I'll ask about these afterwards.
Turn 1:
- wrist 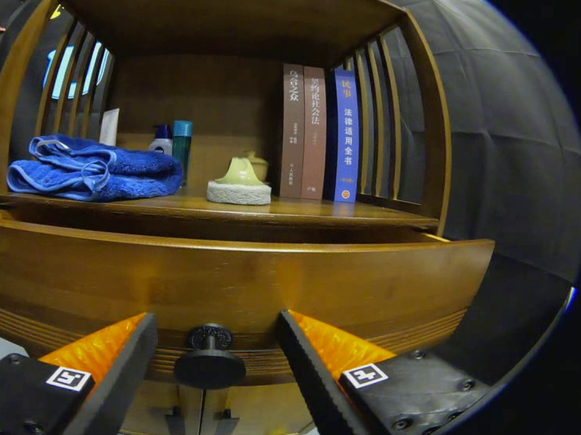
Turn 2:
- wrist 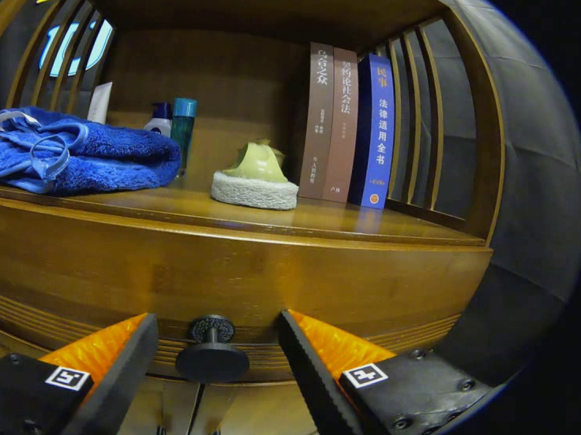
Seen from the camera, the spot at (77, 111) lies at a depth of 11.2in.
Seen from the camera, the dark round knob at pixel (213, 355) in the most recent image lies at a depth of 4.0in.
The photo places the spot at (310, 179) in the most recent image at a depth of 13.6in.
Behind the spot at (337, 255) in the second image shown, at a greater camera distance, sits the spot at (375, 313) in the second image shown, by 0.9in.
